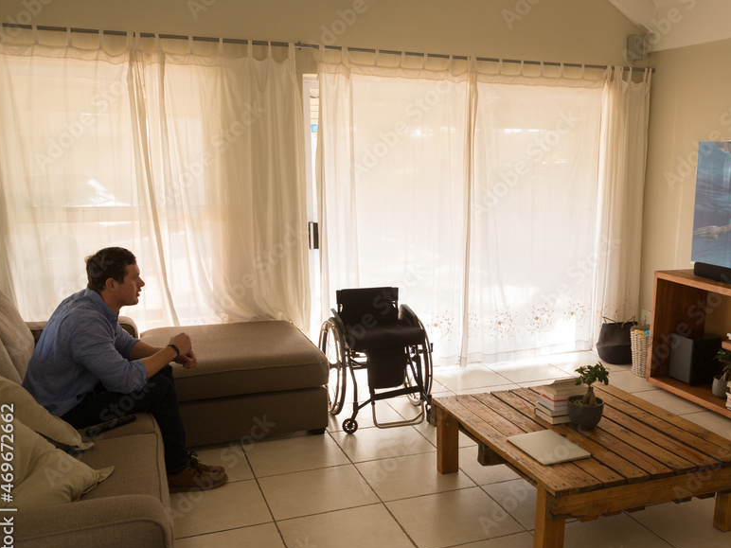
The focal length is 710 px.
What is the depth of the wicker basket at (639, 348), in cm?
496.5
